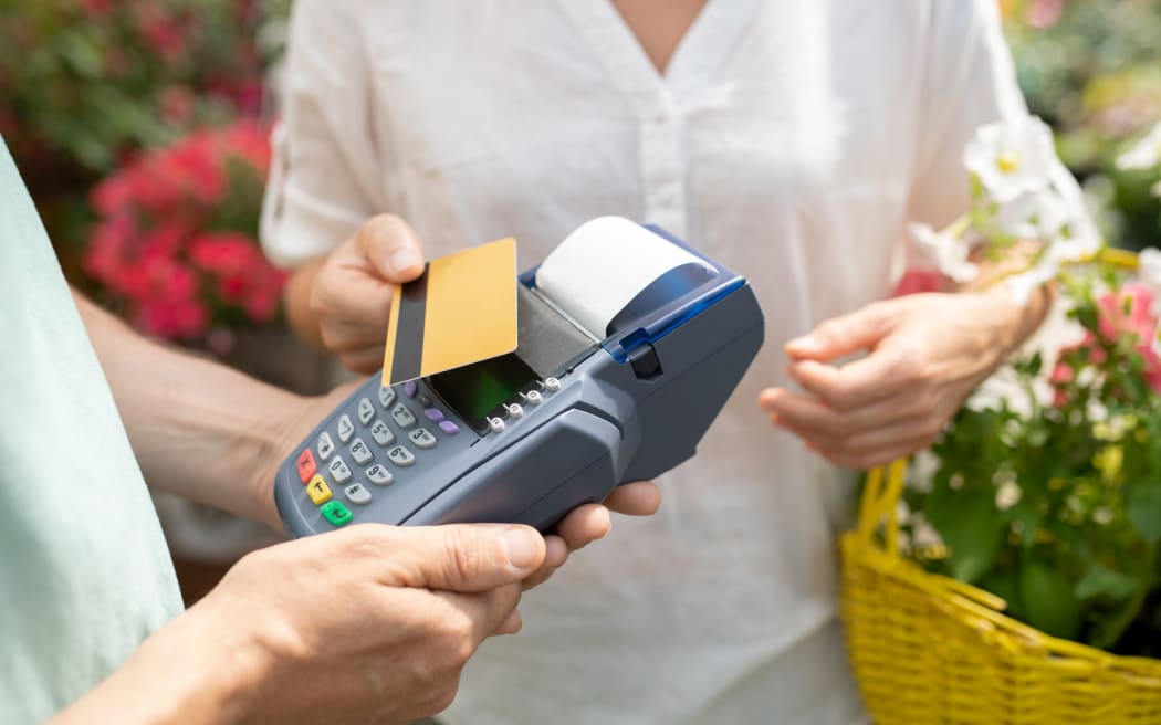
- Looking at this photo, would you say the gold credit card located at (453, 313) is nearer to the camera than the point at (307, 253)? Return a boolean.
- True
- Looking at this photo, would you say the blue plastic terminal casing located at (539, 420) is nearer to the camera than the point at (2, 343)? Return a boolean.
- False
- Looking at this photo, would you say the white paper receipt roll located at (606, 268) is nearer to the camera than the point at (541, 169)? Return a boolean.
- True
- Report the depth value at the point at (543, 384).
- 21.8 inches.
